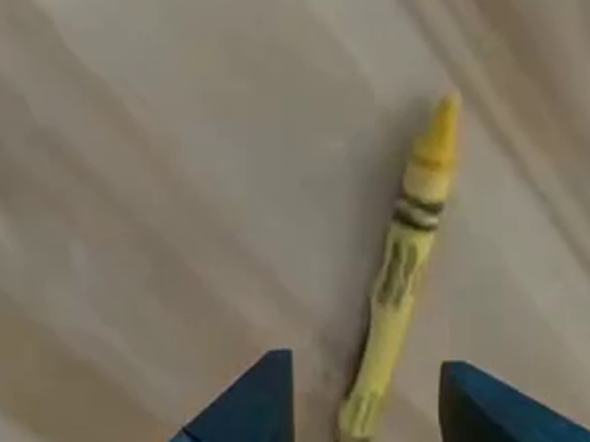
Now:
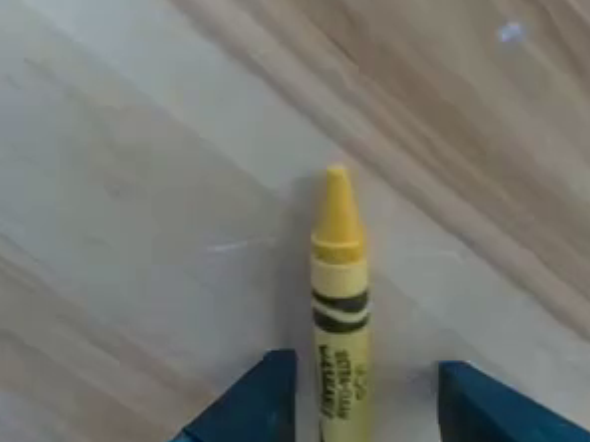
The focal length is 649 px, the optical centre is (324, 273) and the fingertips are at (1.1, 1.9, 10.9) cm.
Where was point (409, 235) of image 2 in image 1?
[484, 164]
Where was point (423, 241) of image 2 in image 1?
[494, 171]
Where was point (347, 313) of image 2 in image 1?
[423, 215]
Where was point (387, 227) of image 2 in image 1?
[470, 153]
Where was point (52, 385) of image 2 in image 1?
[137, 244]
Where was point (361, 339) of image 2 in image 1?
[427, 242]
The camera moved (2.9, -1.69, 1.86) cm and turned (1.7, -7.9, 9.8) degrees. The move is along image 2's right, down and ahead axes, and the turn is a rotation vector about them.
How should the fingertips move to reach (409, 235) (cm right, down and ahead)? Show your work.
Match in image 1: (484, 164)
Lens distortion: small
Without the rotation = (484, 164) rotated by (-1.7, 7.9, -9.8) degrees = (561, 145)
Parallax in x = 561 − 409 = 152 px
Pixels from centre = 561 − 324 = 237 px
Depth = (focal length × move right − pixels from centre × move ahead) / parallax = (649 × 2.9 − 237 × 1.86) / 152 = (1882.1 − 440.82) / 152 = 1441.28 / 152 = 9.5 cm
Right of the camera = (x − centre x) × depth / focal length = (409 − 324) × 9.5 / 649 = 1.2 cm
Down from the camera = (y − centre y) × depth / focal length = (235 − 273) × 9.5 / 649 = -0.6 cm
Offset = (right, down, depth) − fingertips = (1.2, -0.6, 9.5) − (1.1, 1.9, 10.9) = (0.1, -2.5, -1.4) cm
Is that point where the fingertips would close? no
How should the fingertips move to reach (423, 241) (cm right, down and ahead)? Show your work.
Match in image 1: (494, 171)
Lens distortion: small
Without the rotation = (494, 171) rotated by (-1.7, 7.9, -9.8) degrees = (573, 150)
Parallax in x = 573 − 423 = 150 px
Pixels from centre = 573 − 324 = 249 px
Depth = (focal length × move right − pixels from centre × move ahead) / parallax = (649 × 2.9 − 249 × 1.86) / 150 = (1882.1 − 463.14) / 150 = 1418.96 / 150 = 9.5 cm
Right of the camera = (x − centre x) × depth / focal length = (423 − 324) × 9.5 / 649 = 1.4 cm
Down from the camera = (y − centre y) × depth / focal length = (241 − 273) × 9.5 / 649 = -0.5 cm
Offset = (right, down, depth) − fingertips = (1.4, -0.5, 9.5) − (1.1, 1.9, 10.9) = (0.3, -2.4, -1.4) cm
Is that point where the fingertips would close? no
